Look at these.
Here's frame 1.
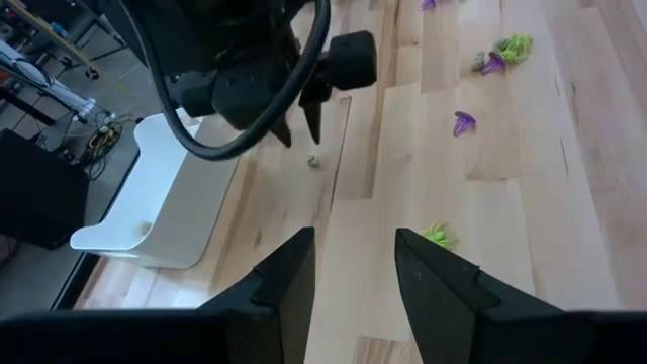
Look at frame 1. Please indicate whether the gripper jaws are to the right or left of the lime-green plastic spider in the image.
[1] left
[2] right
1
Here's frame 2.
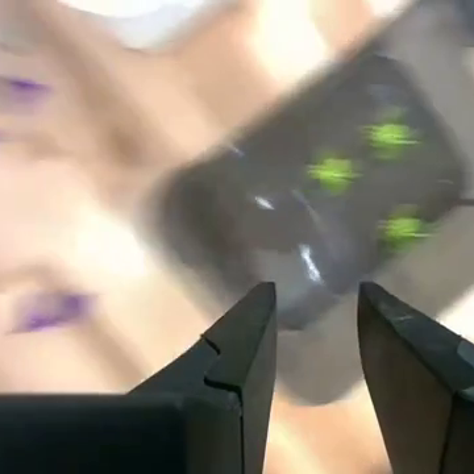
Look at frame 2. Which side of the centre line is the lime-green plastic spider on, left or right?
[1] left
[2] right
2
